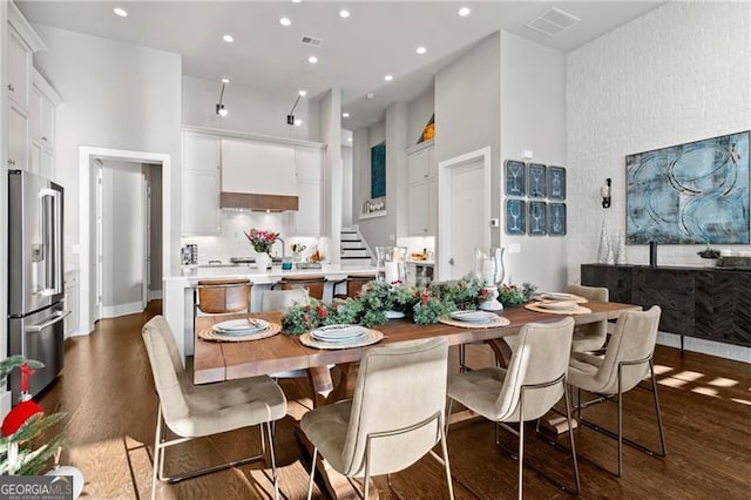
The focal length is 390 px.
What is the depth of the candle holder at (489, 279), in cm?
239.8
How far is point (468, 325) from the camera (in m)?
1.94
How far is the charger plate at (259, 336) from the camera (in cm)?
174.2
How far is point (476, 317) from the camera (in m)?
2.00
